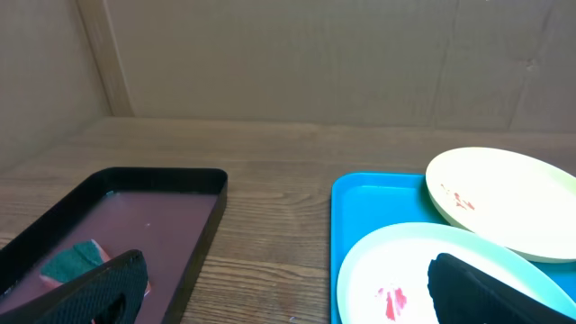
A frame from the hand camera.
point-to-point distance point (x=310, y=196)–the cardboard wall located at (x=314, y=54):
30.1 cm
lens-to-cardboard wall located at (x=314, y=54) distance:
55.8 cm
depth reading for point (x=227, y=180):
36.0 cm
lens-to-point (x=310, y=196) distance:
39.6 cm
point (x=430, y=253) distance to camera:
29.2 cm
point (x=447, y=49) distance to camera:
51.6 cm
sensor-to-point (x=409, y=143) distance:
52.3 cm
